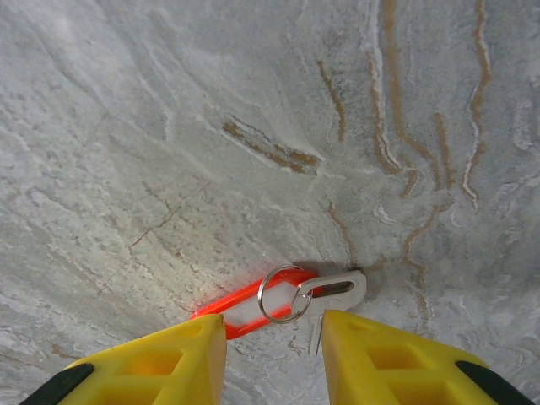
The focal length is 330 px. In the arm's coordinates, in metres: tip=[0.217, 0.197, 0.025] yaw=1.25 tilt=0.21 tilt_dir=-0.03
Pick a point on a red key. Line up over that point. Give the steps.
Red key: pixel (251, 300)
Going straight down, the gripper lands at: (271, 291)
Gap right in the image ≈ -0.006 m
Gap up in the image ≈ -0.004 m
Image right, in the arm's axes = (cos(yaw), sin(yaw)) = (cos(1.25), sin(1.25)) = (0.315, 0.949)
Image up, in the arm's axes = (-sin(yaw), cos(yaw)) = (-0.949, 0.315)
Move = gap right * image right + gap up * image up = -0.006 * (0.315, 0.949) + (-0.004) * (-0.949, 0.315) = (0.002, -0.007) m
New position = tip + move = (0.217, 0.197) + (0.002, -0.007) = (0.219, 0.190) m
Length of the move = sqrt(0.002^2 + (-0.007)^2) = 0.007 m
Lined up before moving (within 0.02 m)? 0.007 < 0.02, so yes
